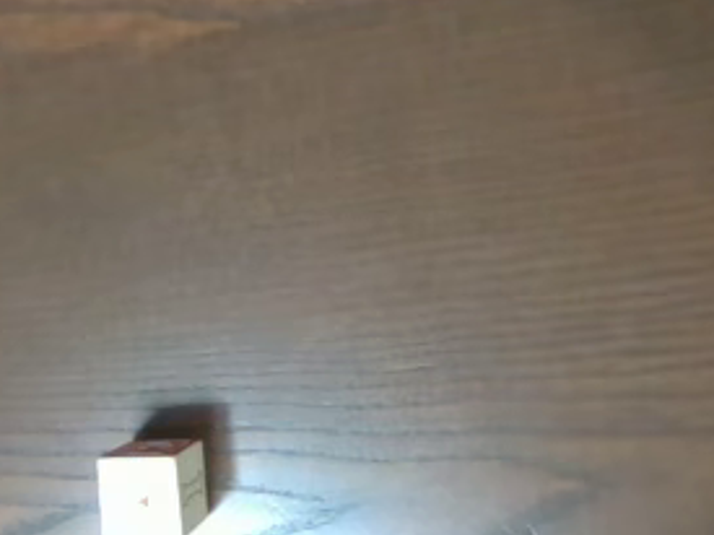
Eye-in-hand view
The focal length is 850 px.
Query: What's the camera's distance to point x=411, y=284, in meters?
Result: 0.31 meters
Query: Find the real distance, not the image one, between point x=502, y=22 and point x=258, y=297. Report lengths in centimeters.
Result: 13 centimeters
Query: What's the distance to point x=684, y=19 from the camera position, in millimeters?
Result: 288 millimeters
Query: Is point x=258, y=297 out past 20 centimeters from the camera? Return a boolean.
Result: true
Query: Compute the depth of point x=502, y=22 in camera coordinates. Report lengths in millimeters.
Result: 298 millimeters
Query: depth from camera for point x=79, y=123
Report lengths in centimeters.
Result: 33 centimeters
